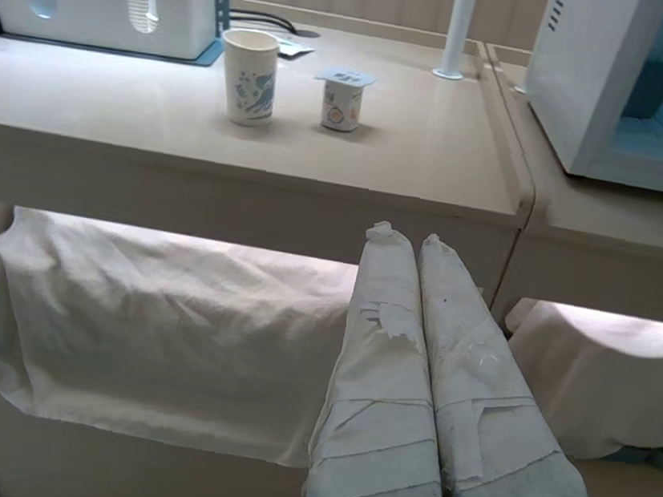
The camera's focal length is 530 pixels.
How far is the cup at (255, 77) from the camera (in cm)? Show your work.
True span ~ 5.7 cm
Opposite edges: (224, 77), (275, 77)
Span in the image = 275 - 224 = 51 px
Depth = focal length * true span / span in the image = 530 * 5.7 / 51 = 59.2 cm
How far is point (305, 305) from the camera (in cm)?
84.3
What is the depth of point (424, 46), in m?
1.078
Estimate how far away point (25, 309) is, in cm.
84.5
